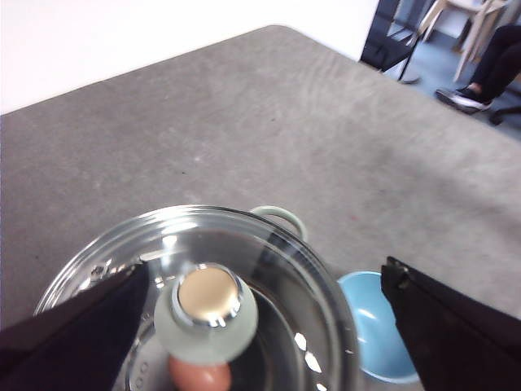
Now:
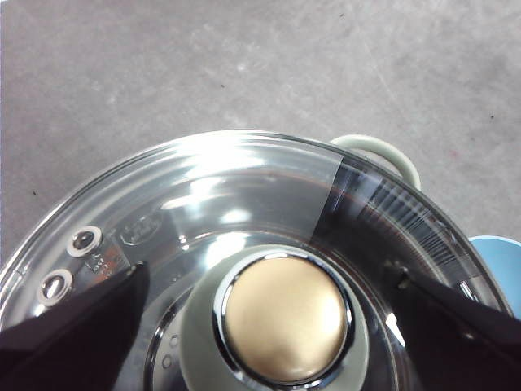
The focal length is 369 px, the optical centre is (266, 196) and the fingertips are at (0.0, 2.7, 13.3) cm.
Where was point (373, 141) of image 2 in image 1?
[277, 209]
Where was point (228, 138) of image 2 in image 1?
[184, 210]
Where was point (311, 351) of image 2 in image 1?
[219, 306]
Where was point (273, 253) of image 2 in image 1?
[204, 266]
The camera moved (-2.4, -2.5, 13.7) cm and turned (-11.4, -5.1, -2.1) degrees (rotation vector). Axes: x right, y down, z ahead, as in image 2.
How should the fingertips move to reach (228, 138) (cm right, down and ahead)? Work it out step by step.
Match in image 1: (184, 210)
Lens distortion: small
Without the rotation = (184, 210) rotated by (11.4, 5.1, 2.1) degrees = (218, 134)
Parallax in x = 218 - 228 = -10 px
Pixels from centre = 218 - 266 = -48 px
Depth = (focal length · move right - pixels from centre · move ahead) / parallax = (369 · (-2.4) - (-48) · 13.7) / (-10) = (-885.6 - (-657.6)) / (-10) = -228 / (-10) = 22.8 cm
Right of the camera = (x - centre x) · depth / focal length = (228 - 266) · 22.8 / 369 = -2.3 cm
Down from the camera = (y - centre y) · depth / focal length = (138 - 196) · 22.8 / 369 = -3.6 cm
Offset = (right, down, depth) - fingertips = (-2.3, -3.6, 22.8) - (0.0, 2.7, 13.3) = (-2.3, -6.3, 9.5) cm
Between the fingers? no
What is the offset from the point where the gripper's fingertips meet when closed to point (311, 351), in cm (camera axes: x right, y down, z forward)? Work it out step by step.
Match in image 1: (219, 306)
Lens distortion: small
Without the rotation = (219, 306) rotated by (11.4, 5.1, 2.1) degrees = (251, 228)
Parallax in y = 228 - 351 = -123 px
Pixels from centre = 228 - 196 = 32 px
Depth = (focal length · move down - pixels from centre · move ahead) / parallax = (369 · (-2.5) - 32 · 13.7) / (-123) = (-922.5 - 438.4) / (-123) = -1360.9 / (-123) = 11.1 cm
Right of the camera = (x - centre x) · depth / focal length = (311 - 266) · 11.1 / 369 = 1.4 cm
Down from the camera = (y - centre y) · depth / focal length = (351 - 196) · 11.1 / 369 = 4.7 cm
Offset = (right, down, depth) - fingertips = (1.4, 4.7, 11.1) - (0.0, 2.7, 13.3) = (1.4, 2.0, -2.2) cm
Between the fingers? maybe
